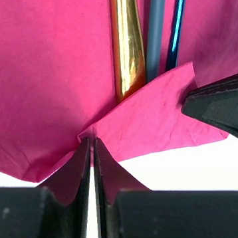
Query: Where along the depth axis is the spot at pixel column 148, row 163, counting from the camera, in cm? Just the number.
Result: 18.5
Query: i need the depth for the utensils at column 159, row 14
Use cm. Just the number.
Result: 13.2
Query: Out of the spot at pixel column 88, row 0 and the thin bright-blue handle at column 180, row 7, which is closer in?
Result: spot at pixel column 88, row 0
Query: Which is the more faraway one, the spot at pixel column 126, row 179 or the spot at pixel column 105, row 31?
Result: spot at pixel column 105, row 31
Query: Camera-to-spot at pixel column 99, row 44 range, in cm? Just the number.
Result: 12.7
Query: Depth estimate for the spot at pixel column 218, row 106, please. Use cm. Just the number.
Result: 14.4
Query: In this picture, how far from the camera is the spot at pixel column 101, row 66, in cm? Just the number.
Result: 13.2
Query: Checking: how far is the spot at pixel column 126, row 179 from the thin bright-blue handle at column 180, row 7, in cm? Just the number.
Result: 9.7
